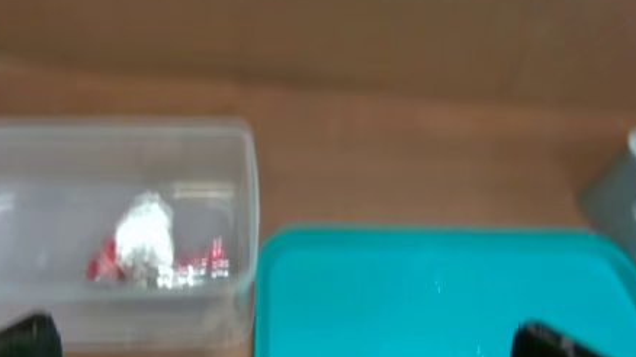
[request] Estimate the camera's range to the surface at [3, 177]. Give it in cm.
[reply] approximately 48.3 cm
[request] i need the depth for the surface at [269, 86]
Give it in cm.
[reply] approximately 68.3 cm
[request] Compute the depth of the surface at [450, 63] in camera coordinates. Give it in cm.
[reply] approximately 68.0 cm
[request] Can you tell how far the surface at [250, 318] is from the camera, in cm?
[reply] approximately 44.5 cm
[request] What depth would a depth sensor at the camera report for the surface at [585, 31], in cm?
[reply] approximately 64.7 cm
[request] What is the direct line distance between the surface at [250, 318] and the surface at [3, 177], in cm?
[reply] approximately 30.7 cm
